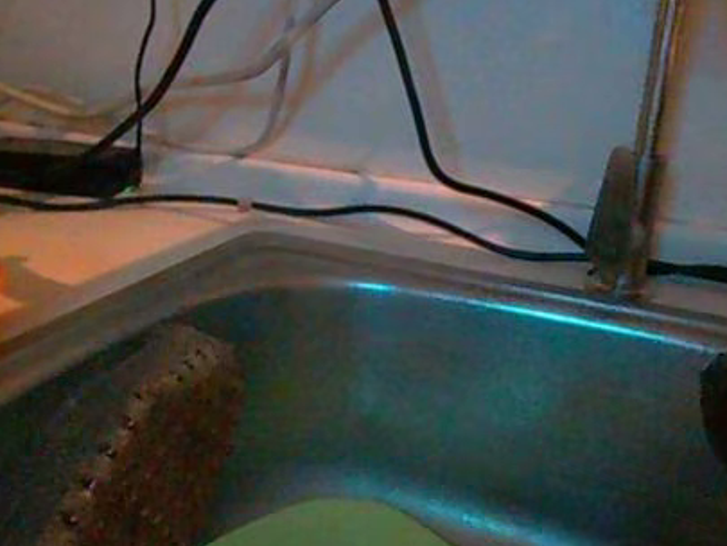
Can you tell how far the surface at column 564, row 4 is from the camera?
44.1 cm
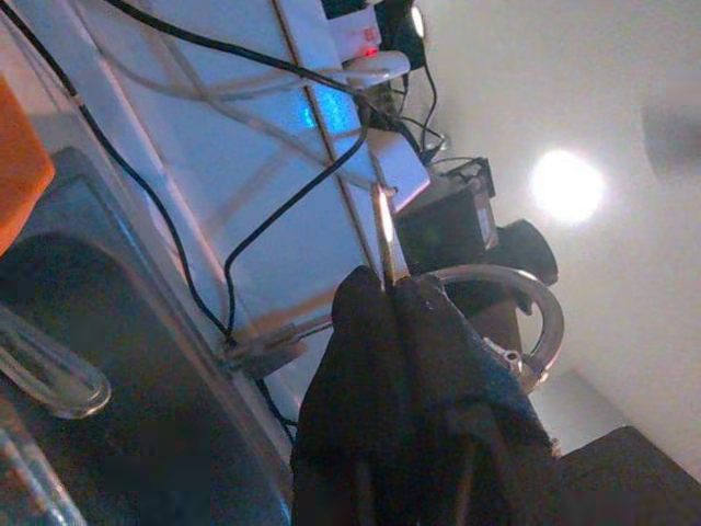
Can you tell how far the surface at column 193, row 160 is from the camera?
40.9 cm
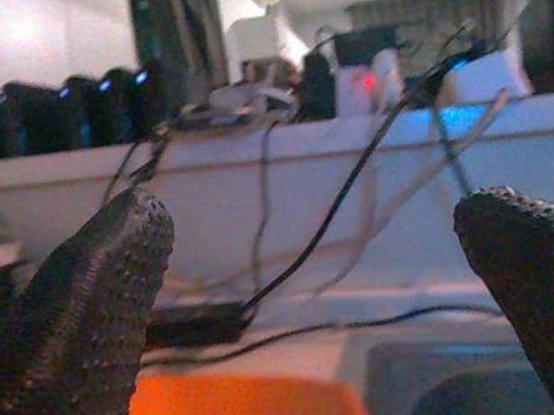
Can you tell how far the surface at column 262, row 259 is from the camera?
58.9 cm
